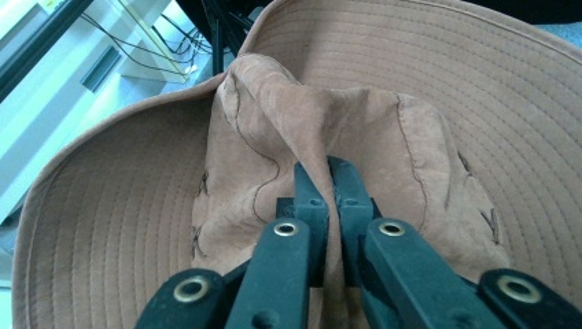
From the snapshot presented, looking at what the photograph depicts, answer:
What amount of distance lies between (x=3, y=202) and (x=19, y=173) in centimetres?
11.7

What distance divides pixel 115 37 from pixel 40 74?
1.041 ft

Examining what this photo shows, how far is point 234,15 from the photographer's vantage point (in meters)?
1.285

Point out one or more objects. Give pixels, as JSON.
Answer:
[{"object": "stitched brim", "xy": [117, 226]}, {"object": "crown", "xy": [323, 129]}]

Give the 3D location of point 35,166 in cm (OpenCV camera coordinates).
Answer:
(-100.1, 0.7, 115.4)

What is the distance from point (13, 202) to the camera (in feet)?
3.709

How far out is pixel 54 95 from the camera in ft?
3.712

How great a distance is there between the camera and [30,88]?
1.067 m

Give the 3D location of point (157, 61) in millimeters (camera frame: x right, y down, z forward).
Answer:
(-667, -518, 1476)

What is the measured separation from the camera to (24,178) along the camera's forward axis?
113.4cm

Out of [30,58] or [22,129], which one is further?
[22,129]

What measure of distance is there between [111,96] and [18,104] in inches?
29.35

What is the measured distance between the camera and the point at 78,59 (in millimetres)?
1165

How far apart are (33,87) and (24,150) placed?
0.781 feet

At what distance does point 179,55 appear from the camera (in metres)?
1.599

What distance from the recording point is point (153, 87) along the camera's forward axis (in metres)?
1.695

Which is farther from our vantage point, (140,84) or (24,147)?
(140,84)

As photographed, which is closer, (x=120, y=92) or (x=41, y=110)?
(x=41, y=110)
